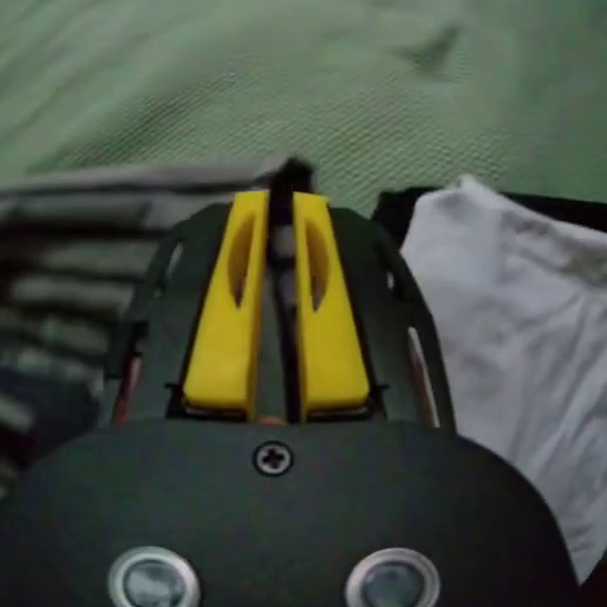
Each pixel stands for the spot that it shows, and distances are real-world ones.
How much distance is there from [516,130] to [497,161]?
2.11 inches

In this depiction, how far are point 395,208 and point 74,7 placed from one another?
61.8cm

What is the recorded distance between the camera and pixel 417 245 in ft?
0.669

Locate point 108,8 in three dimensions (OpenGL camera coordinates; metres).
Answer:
(-0.312, 0.434, -0.311)

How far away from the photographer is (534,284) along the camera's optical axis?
193mm

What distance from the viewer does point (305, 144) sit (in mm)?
290

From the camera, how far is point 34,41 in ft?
1.024

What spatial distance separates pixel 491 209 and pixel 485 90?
8.56 inches

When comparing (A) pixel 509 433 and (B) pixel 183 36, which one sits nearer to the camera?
(A) pixel 509 433

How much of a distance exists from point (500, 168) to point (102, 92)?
47.4 cm

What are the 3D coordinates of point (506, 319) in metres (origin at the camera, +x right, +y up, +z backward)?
(0.125, -0.016, -0.188)

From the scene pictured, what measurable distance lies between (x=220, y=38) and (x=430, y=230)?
0.340 meters

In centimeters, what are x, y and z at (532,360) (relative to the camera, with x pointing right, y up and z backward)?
(14.8, -4.6, -19.2)

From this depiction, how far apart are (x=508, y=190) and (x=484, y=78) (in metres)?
0.144

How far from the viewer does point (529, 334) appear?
0.627 ft

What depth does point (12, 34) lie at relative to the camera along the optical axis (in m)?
0.315

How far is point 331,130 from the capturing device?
28.9 cm

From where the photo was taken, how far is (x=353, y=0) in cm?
29.7

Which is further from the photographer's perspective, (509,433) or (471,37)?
(471,37)

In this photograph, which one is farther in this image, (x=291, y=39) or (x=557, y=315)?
(x=291, y=39)

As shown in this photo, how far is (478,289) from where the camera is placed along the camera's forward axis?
0.187m
